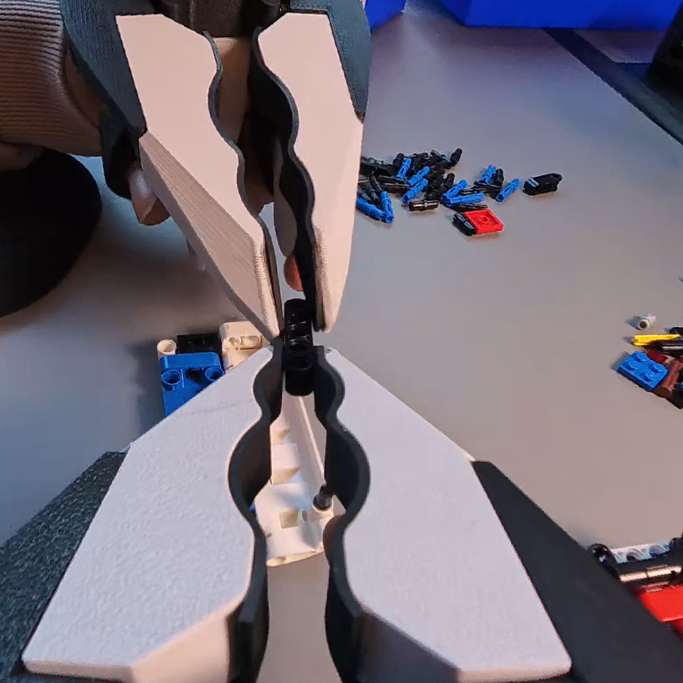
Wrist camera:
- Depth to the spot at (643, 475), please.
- 21.7 cm
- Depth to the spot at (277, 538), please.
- 17.1 cm
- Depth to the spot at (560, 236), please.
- 32.9 cm
